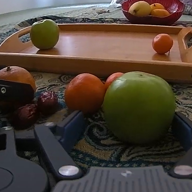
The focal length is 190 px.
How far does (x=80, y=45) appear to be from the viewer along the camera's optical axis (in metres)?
0.369

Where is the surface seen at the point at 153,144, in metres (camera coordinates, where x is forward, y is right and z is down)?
(0.143, 0.042, 0.038)

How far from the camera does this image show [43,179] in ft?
0.189

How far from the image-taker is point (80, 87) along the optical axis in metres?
0.177

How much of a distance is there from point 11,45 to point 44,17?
16.00 inches

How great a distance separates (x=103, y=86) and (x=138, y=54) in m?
0.144

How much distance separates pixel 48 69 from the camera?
0.276 metres

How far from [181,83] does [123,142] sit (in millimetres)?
120

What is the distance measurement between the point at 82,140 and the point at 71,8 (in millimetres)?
1319

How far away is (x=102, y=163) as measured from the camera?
133mm

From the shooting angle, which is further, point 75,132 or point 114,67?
point 114,67

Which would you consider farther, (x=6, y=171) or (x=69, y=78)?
(x=69, y=78)

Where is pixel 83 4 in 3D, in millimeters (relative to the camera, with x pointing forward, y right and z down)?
(1620, -133, -800)

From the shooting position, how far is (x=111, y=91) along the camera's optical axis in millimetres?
146

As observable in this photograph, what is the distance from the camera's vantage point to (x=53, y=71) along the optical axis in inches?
10.82

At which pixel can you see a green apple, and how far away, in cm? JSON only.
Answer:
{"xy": [138, 106], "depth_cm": 13.1}

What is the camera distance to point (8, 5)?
4.692ft

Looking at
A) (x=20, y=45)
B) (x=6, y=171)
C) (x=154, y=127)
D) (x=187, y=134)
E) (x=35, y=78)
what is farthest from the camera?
(x=20, y=45)
